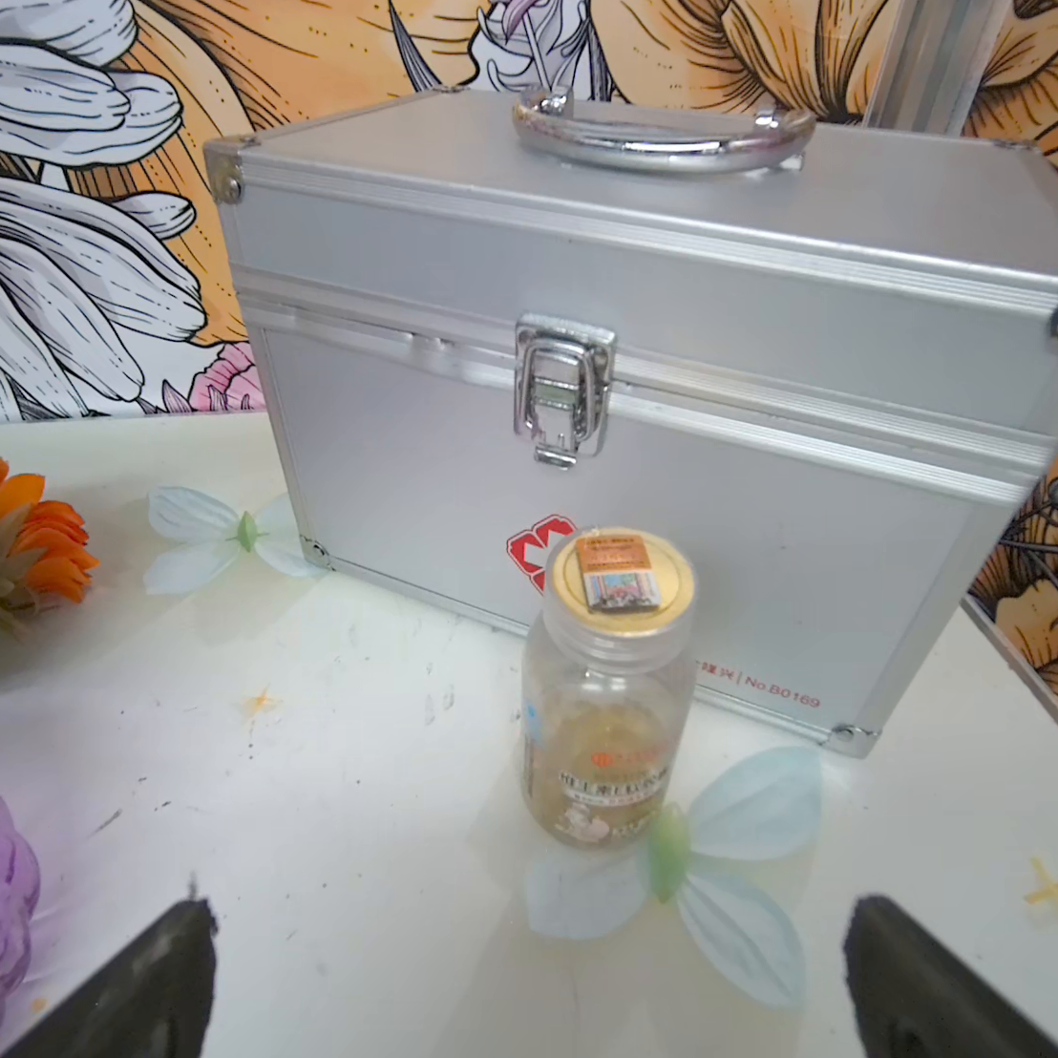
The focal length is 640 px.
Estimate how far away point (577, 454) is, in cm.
20.6
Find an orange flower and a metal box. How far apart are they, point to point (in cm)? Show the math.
Orange flower: pixel (21, 535), depth ~ 25.1 cm
Metal box: pixel (785, 363), depth ~ 16.8 cm
Gap in the image plane ~ 26.9 cm
Depth gap = 25.1 - 16.8 = 8.3 cm
Total distance = sqrt(gap in the image plane**2 + depth gap**2) = sqrt(26.9**2 + 8.3**2) = 28.2 cm
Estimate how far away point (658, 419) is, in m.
0.190
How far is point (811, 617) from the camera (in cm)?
20.9
